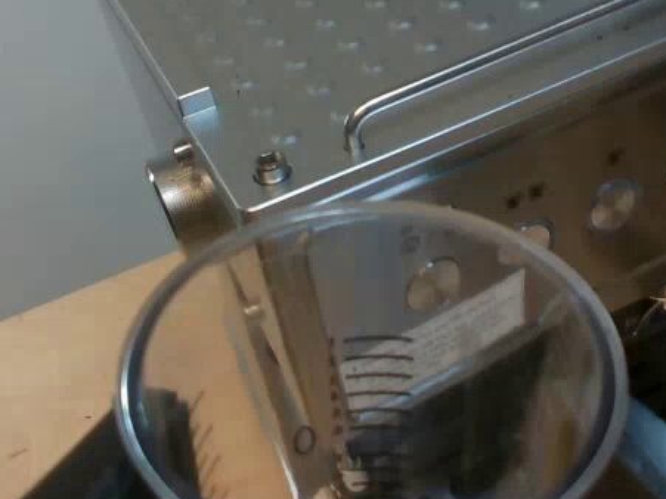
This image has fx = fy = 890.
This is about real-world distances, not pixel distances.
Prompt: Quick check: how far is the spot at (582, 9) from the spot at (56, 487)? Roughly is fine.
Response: 21 cm

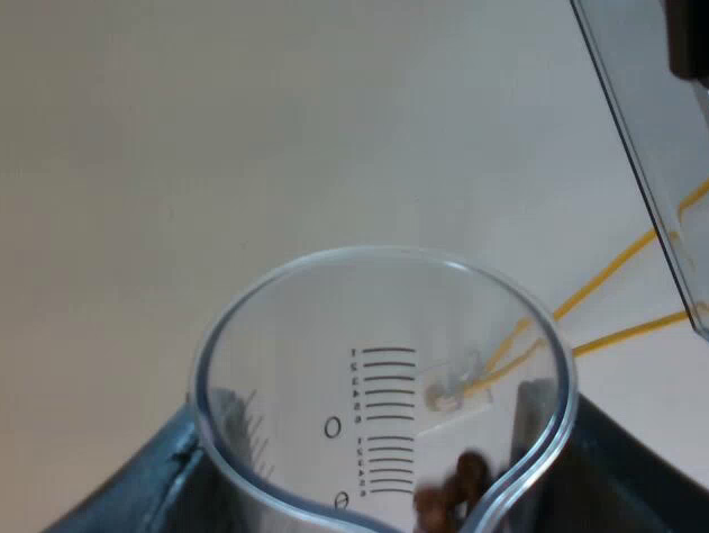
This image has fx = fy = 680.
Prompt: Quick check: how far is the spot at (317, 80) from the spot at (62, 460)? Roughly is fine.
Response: 49 cm

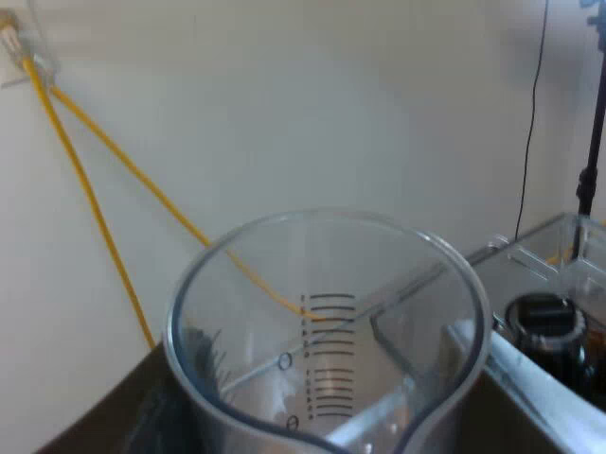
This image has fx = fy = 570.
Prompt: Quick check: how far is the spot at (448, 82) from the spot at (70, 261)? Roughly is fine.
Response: 63 cm

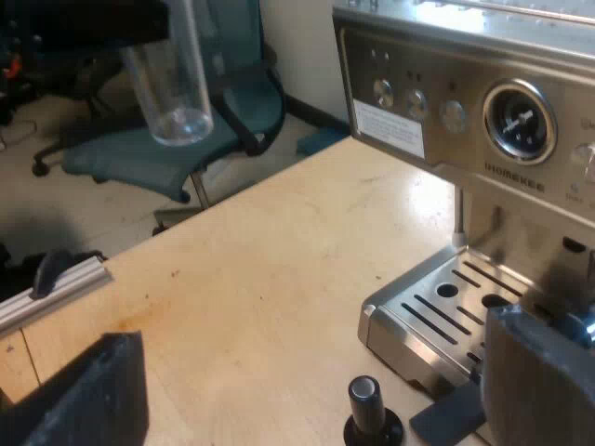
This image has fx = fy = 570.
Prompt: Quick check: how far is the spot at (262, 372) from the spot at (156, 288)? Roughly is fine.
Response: 21 cm

